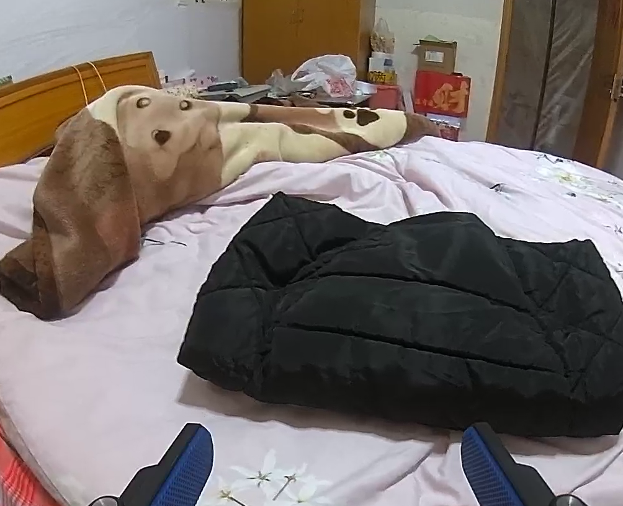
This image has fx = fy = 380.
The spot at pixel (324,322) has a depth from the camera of 0.357 meters.
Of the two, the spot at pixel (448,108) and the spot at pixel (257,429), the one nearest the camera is the spot at pixel (257,429).
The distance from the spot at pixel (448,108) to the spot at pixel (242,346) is 2.807 meters.
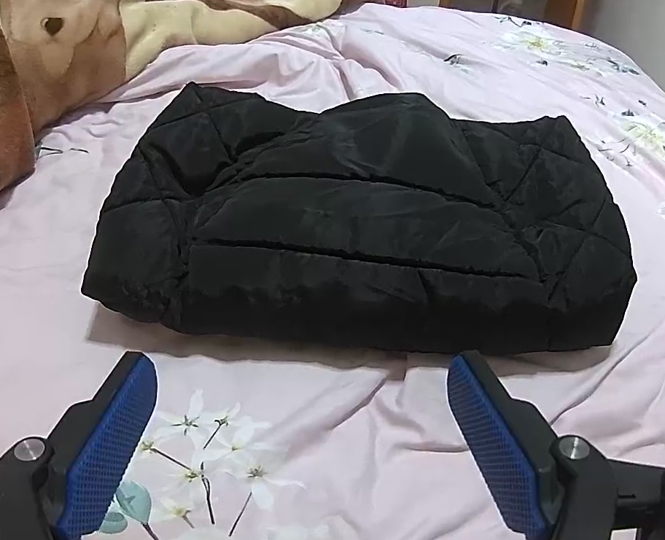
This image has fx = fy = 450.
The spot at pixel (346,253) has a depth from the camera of 0.349 meters.
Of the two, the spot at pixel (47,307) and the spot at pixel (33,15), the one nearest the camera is the spot at pixel (47,307).
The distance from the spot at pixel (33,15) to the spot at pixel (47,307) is 0.504 meters.
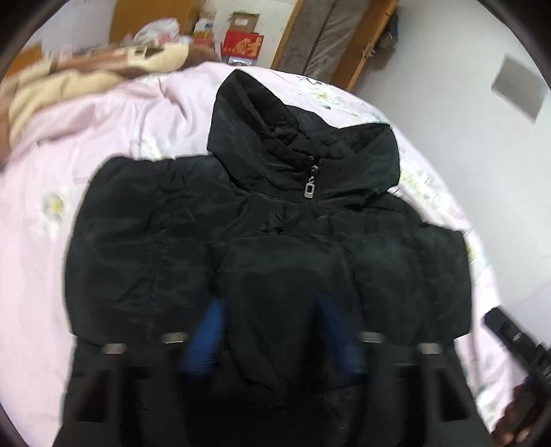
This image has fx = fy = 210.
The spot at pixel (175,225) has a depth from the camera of 0.161 meters.
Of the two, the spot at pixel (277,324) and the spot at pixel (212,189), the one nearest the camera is the spot at pixel (277,324).
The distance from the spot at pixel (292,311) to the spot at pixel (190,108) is 0.432 meters.
